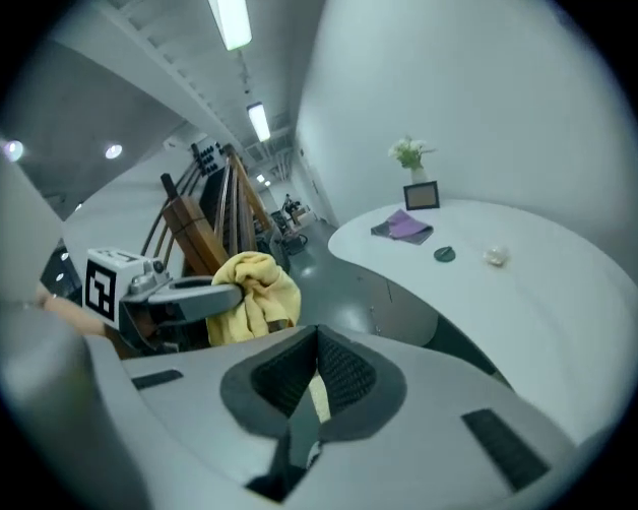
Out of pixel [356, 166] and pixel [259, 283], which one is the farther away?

pixel [356, 166]

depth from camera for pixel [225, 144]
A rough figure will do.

2.1 meters

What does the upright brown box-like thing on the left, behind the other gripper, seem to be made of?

Wood or cardboard

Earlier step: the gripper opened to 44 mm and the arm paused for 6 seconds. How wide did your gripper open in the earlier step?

44 mm

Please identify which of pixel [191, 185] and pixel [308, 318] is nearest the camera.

pixel [308, 318]

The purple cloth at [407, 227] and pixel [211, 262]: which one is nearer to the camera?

the purple cloth at [407, 227]

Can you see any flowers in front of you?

Yes, pale ones.

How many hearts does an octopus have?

Three

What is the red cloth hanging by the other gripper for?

The cloth by the other gripper is yellow, not red, and I can't tell what it's for.

